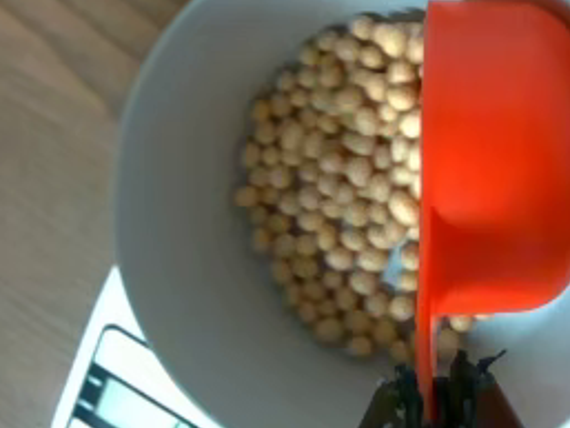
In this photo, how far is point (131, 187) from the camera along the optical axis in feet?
0.573

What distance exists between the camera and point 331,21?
18.0cm

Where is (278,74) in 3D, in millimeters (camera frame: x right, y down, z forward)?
(-1, -37, 192)

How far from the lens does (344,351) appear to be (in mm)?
197

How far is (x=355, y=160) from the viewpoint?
184 mm

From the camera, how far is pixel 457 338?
0.194 m

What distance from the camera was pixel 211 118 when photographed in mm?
187

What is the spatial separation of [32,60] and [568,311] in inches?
8.07

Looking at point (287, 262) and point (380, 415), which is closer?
point (380, 415)

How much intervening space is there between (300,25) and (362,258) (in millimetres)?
62

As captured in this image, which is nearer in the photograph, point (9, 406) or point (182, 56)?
point (182, 56)

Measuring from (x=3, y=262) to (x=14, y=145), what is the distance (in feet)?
0.145

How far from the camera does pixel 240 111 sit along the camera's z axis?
7.65 inches

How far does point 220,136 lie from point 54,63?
0.351ft

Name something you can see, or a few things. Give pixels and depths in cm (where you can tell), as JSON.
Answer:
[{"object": "beans", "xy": [336, 202], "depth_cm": 19.0}, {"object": "red scoop", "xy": [502, 160]}, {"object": "bowl", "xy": [180, 136], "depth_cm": 18.2}]

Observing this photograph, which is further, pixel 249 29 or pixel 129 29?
pixel 129 29

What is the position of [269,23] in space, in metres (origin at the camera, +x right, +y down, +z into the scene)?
(-0.003, -0.046, 0.174)

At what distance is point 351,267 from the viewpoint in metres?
0.194
